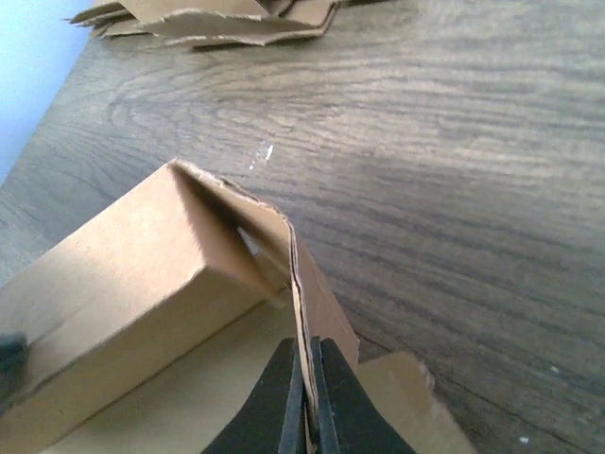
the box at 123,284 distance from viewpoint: 10 centimeters
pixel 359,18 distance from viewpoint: 26 centimeters
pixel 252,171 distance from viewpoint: 27 centimeters
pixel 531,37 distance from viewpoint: 19 centimeters
